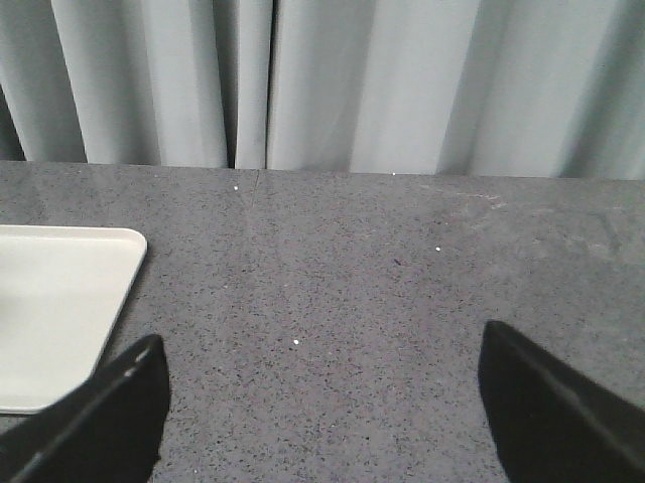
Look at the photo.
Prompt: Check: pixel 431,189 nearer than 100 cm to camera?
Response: yes

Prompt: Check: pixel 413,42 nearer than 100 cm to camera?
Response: yes

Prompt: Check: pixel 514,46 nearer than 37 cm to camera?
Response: no

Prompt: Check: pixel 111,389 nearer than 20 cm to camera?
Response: yes

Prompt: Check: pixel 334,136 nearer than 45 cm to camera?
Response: no

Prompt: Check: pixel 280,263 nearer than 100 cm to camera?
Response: yes

